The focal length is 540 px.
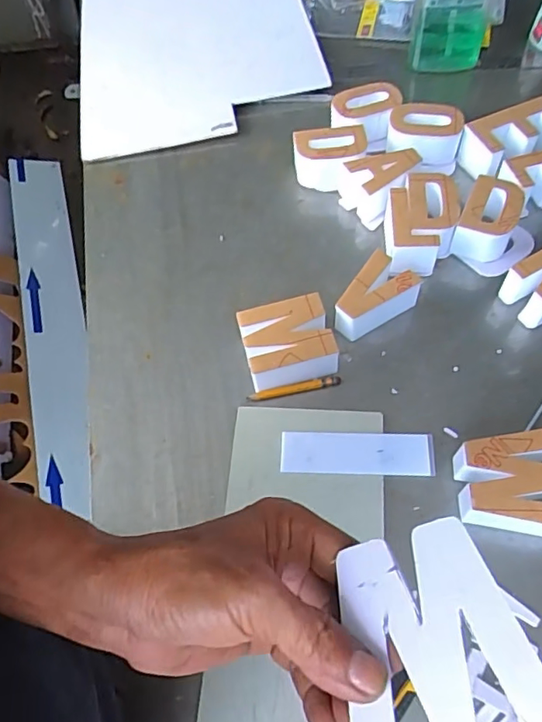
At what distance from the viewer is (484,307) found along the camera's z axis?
1.880 ft

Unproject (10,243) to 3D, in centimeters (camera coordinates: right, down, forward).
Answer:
(-75.6, -34.1, 161.9)

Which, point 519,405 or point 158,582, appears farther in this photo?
point 519,405

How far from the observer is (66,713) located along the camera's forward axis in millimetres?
269

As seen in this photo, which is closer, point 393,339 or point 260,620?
point 260,620

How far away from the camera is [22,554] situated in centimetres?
24.8

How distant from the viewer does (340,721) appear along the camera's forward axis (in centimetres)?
22.2

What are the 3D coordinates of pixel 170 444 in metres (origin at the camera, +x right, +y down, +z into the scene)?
(-0.093, 0.079, 0.511)

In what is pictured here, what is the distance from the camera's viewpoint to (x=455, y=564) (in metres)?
0.223

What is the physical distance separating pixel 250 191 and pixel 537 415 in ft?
1.338

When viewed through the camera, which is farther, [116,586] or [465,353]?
[465,353]

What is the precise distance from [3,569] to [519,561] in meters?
0.386

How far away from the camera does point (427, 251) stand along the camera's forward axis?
1.834ft

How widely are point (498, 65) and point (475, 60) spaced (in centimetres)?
3.4

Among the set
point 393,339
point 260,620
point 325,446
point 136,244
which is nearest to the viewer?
point 260,620

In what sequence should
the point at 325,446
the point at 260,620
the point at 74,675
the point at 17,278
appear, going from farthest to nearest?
the point at 17,278 > the point at 325,446 > the point at 74,675 > the point at 260,620

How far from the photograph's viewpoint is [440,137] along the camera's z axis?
642 mm

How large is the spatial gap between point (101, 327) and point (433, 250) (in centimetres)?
35.5

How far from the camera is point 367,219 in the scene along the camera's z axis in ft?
2.070

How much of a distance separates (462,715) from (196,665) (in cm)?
11.6

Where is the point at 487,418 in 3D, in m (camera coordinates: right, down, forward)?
(0.201, 0.053, 0.498)

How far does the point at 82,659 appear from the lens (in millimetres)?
290

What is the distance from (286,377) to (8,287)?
4.122 feet
